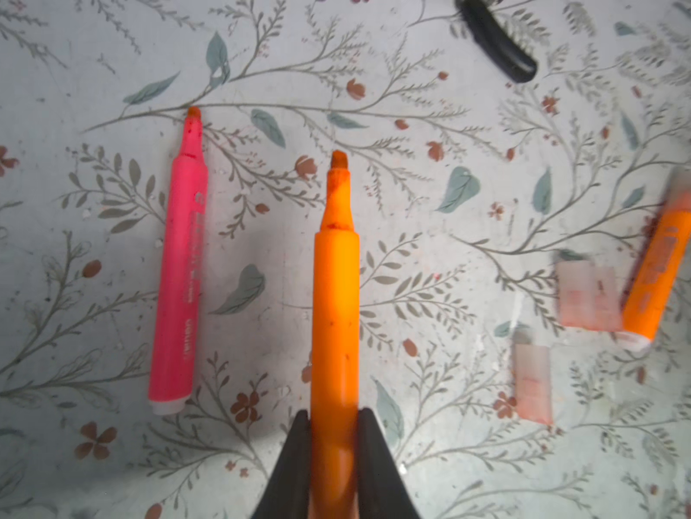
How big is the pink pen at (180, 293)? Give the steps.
True size ~ 12.3 cm
Edges: (168, 414), (199, 110)
Apparent size = sqrt((199 - 168)**2 + (414 - 110)**2) = 306 px
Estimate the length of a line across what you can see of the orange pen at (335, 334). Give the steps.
True size ~ 1.4 cm
Edges: (312, 334), (358, 335)
Apparent size = sqrt((358 - 312)**2 + (335 - 334)**2) = 46 px
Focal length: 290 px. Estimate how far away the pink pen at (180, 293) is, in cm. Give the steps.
Distance = focal length * true size / apparent size = 290 * 12.3 / 306 = 11.7 cm
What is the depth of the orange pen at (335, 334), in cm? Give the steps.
Distance = focal length * true size / apparent size = 290 * 1.4 / 46 = 8.8 cm
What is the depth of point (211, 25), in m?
0.15
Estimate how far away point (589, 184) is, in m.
0.19
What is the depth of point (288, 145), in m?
0.15
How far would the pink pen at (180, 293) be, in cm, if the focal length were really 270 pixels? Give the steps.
Distance = focal length * true size / apparent size = 270 * 12.3 / 306 = 10.9 cm
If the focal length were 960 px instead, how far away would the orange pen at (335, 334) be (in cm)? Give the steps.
Distance = focal length * true size / apparent size = 960 * 1.4 / 46 = 29.2 cm
